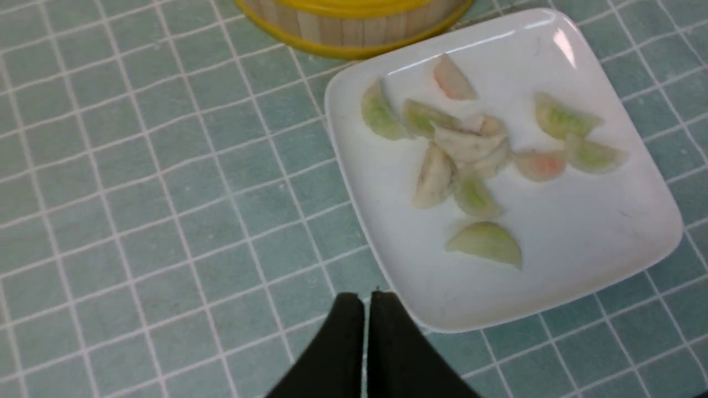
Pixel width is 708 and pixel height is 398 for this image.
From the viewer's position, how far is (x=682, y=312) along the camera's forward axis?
1.280ft

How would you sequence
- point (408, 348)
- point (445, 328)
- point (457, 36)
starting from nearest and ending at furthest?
point (408, 348)
point (445, 328)
point (457, 36)

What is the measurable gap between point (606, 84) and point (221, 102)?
12.78 inches

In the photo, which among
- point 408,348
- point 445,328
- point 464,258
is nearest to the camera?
point 408,348

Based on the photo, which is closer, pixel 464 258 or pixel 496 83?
pixel 464 258

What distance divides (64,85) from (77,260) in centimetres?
15.3

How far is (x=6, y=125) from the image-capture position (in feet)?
1.371

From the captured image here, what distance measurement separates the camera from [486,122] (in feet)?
1.354

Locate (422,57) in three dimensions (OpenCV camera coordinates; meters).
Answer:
(0.057, -0.126, 0.427)

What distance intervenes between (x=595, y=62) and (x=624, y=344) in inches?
9.08

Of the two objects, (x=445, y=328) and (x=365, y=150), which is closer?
(x=445, y=328)

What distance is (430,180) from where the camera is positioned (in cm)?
38.7

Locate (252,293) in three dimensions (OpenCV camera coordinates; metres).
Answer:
(-0.080, 0.069, 0.387)

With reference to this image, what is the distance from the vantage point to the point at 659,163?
0.422m

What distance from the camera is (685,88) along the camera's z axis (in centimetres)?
44.1

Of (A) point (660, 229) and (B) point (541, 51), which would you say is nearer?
(A) point (660, 229)

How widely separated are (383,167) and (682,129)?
0.856 feet

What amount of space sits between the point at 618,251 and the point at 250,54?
34.7 cm

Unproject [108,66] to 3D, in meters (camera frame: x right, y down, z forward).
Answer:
(-0.214, -0.120, 0.434)

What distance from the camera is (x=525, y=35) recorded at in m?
0.436

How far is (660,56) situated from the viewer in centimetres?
44.9

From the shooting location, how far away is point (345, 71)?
408mm

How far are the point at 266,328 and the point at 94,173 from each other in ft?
0.622
